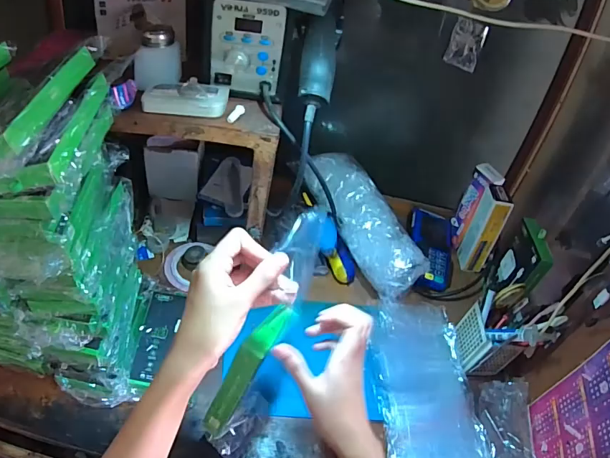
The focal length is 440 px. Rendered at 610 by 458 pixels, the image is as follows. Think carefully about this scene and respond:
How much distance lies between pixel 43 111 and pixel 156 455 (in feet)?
1.040

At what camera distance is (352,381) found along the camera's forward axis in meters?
0.374

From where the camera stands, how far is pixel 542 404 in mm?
583

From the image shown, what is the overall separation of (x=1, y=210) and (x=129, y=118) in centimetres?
18.5

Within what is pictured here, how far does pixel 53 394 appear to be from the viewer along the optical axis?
503mm

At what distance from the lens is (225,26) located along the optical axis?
46.2 cm

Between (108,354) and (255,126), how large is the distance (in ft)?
1.110

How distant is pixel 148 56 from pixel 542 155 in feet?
2.233

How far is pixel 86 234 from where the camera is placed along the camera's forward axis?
443 mm

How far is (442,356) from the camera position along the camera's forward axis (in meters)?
0.678

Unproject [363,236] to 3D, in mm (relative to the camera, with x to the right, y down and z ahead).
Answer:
(92, 11, 690)

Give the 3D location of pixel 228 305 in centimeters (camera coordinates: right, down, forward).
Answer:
(-5.9, 5.9, 33.3)

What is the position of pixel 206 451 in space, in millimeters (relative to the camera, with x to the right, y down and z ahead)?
(-120, 285, 505)

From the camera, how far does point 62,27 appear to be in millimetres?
619

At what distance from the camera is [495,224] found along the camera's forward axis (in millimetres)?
743

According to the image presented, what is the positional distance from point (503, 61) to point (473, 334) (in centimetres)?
49.0

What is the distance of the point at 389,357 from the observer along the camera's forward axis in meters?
0.651
